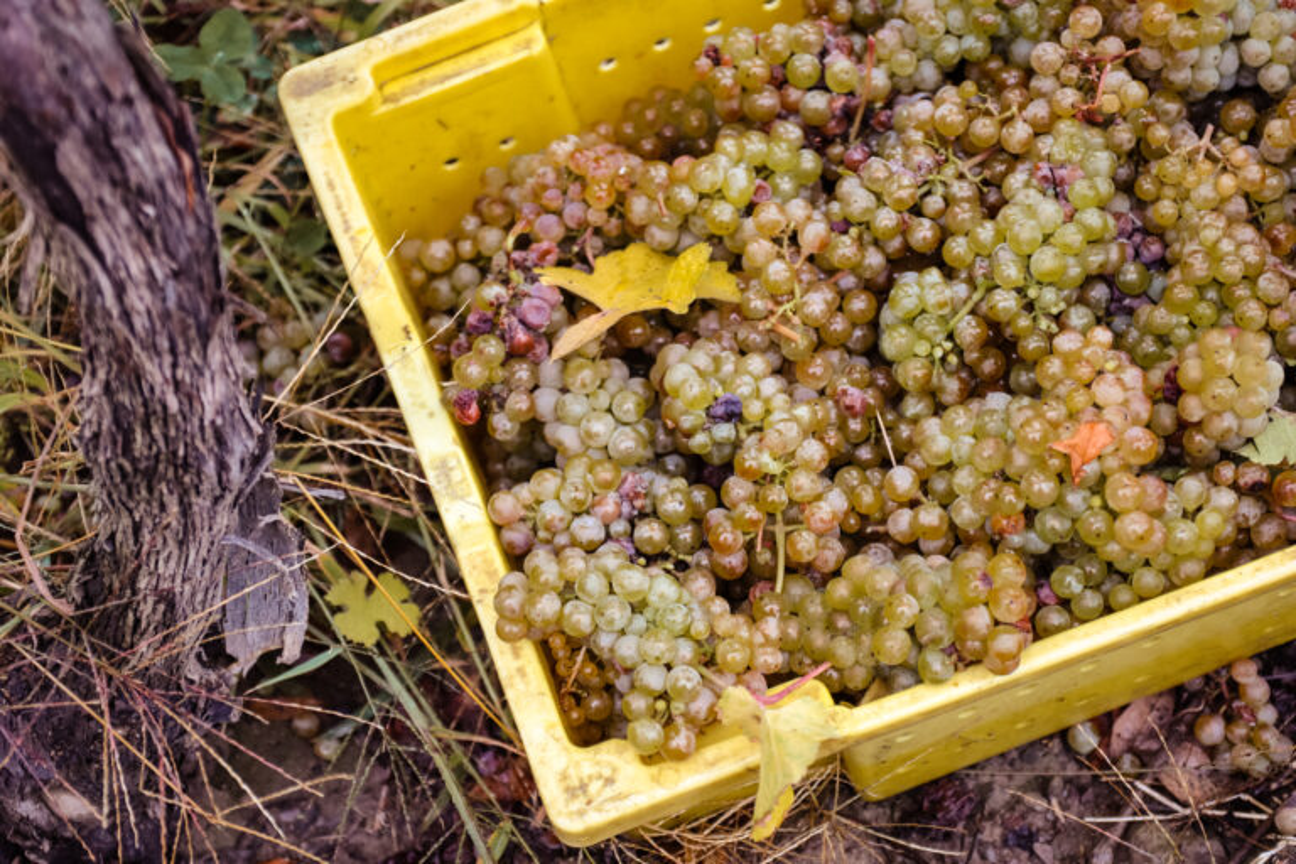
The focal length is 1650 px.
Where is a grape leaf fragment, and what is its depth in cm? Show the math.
Position in the image: (638, 287)
Edge pixels: (545, 284), (726, 269)
Size in pixels = √((726 - 545)² + (284 - 269)²) = 182 px
Actual size ≈ 7.7 cm
Depth = focal length · actual size / size in pixels = 1650 · 7.7 / 182 = 69.8 cm
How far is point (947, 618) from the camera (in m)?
0.655
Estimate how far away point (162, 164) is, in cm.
54.4
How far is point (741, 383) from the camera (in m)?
0.673
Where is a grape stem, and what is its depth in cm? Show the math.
Position in the image: (866, 88)
Edge pixels: (853, 142), (871, 34)
Size in pixels = √((871 - 853)² + (142 - 34)²) = 109 px
Actual size ≈ 4.7 cm
Depth = focal length · actual size / size in pixels = 1650 · 4.7 / 109 = 71.1 cm
